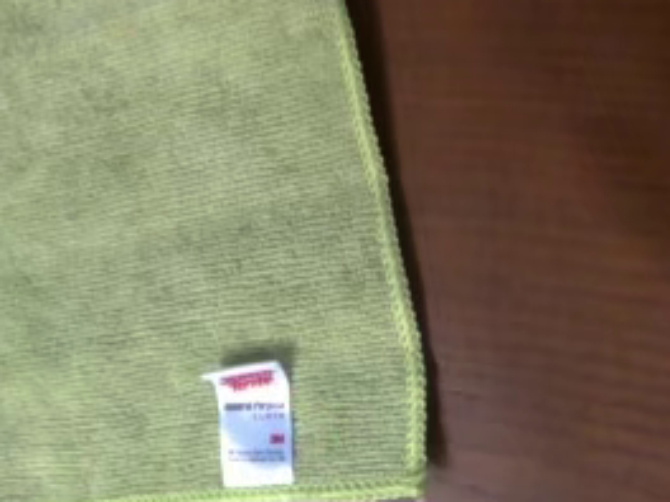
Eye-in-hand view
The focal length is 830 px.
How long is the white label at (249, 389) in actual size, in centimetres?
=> Best guess, 3.4cm.
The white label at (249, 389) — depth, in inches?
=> Maybe 9.1in.
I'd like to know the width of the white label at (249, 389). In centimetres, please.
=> Around 2.1cm across.
